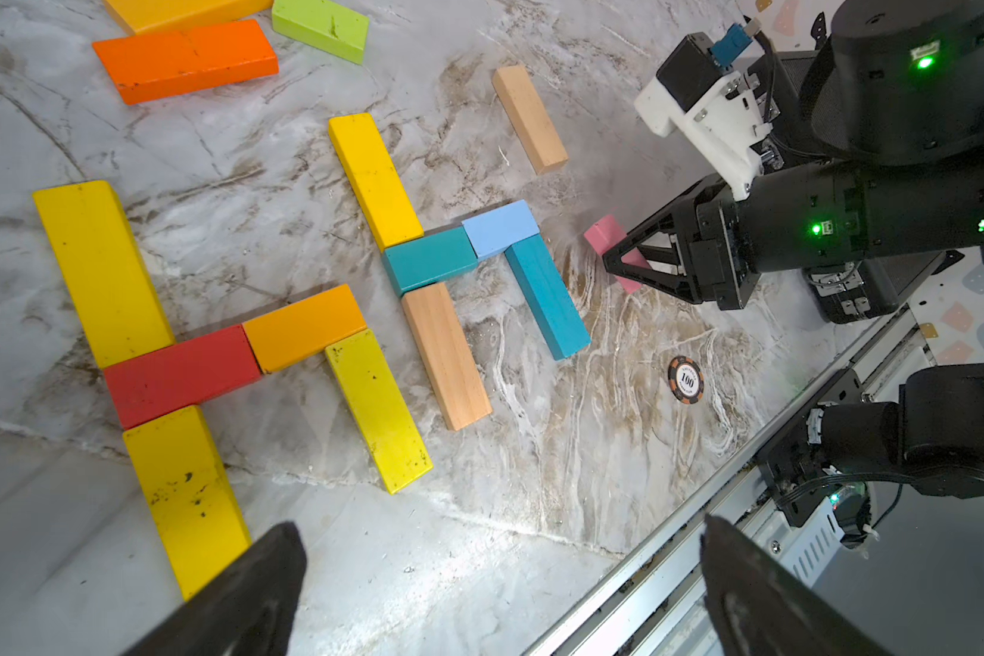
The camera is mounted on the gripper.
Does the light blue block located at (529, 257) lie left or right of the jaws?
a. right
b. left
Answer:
a
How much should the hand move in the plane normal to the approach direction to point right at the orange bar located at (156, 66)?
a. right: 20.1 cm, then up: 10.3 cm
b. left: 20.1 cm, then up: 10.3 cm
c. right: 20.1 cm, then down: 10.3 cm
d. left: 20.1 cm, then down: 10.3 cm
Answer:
b
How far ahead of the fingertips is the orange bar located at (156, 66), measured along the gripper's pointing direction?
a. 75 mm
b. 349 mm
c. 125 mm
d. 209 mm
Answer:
d
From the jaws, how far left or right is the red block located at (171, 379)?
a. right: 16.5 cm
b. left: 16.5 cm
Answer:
b
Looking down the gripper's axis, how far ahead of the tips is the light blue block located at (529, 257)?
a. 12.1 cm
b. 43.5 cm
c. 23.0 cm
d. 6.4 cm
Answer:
c
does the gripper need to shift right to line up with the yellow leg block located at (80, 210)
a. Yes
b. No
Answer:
b
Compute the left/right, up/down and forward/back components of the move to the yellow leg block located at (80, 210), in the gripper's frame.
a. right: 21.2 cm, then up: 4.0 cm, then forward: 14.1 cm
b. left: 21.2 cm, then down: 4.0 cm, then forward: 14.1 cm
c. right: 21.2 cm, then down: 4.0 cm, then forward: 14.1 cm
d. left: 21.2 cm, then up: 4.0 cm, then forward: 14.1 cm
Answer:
d
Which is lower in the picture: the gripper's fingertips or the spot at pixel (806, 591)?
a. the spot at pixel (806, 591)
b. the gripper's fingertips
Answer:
a
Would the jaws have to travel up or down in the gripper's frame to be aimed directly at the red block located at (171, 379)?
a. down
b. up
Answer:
a
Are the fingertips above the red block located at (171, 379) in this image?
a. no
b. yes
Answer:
a
